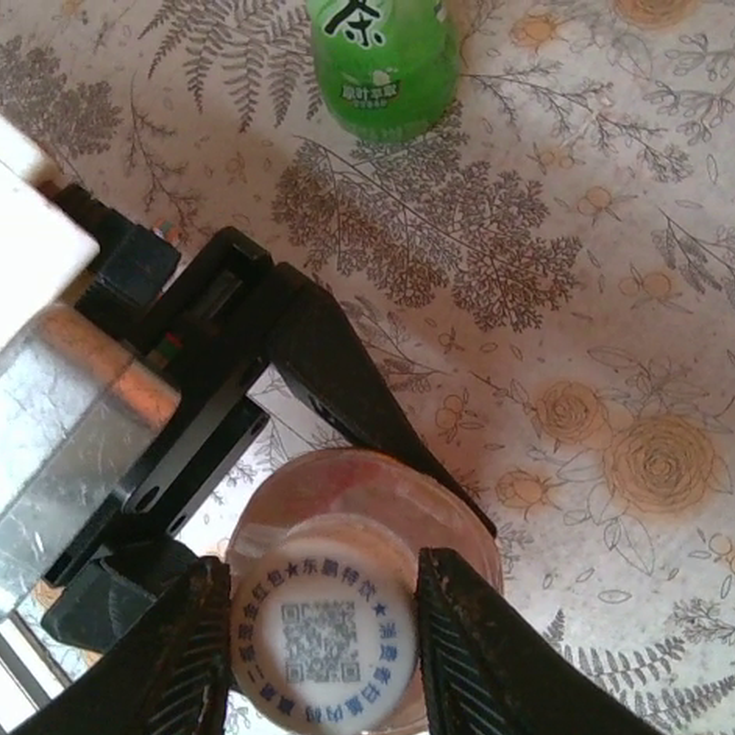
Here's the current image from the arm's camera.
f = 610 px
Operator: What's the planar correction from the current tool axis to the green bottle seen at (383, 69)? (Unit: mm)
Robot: It's 25 mm to the right and 74 mm up.
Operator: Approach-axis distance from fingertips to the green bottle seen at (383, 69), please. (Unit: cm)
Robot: Looks like 21 cm.
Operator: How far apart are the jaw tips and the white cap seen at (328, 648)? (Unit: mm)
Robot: Close to 10 mm.
